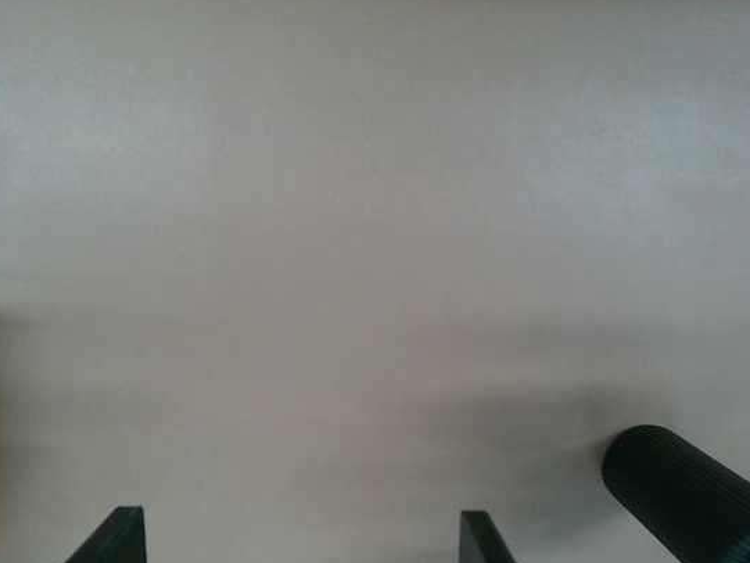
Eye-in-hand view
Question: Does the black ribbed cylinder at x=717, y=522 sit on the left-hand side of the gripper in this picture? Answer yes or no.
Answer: No.

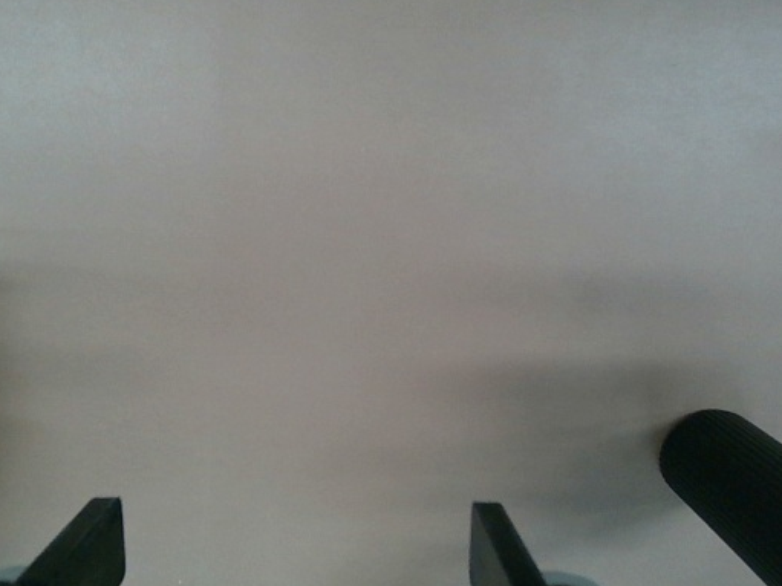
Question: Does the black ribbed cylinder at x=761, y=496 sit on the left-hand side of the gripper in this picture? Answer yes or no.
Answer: No.

